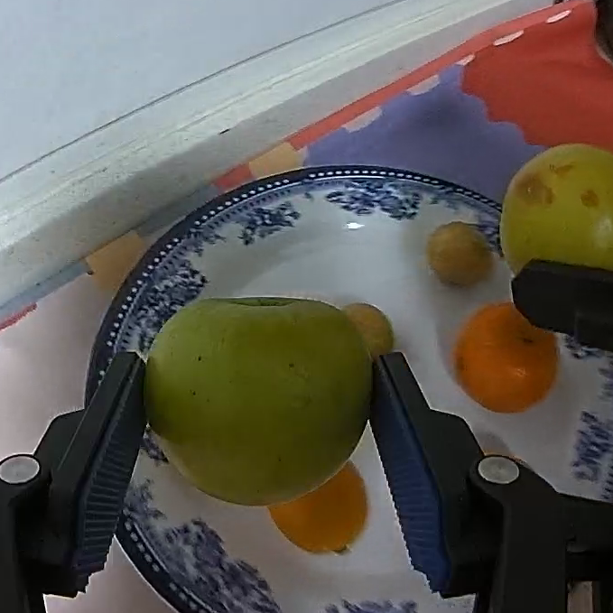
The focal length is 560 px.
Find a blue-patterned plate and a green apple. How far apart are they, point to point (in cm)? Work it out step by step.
Blue-patterned plate: at (255, 591), depth ≈ 15.2 cm
Green apple: at (257, 411), depth ≈ 9.9 cm
Difference across the image ≈ 8.5 cm
Depth difference = 15.2 - 9.9 = 5.3 cm
Distance = sqrt(difference across the image^2 + depth difference^2) = sqrt(8.5^2 + 5.3^2) = 10.0 cm
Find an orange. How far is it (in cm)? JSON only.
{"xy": [506, 357], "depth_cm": 18.0}
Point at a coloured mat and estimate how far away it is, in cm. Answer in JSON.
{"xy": [580, 81], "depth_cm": 33.6}
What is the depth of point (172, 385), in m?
0.104
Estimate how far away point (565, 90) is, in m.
0.330
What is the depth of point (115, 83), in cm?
21.3
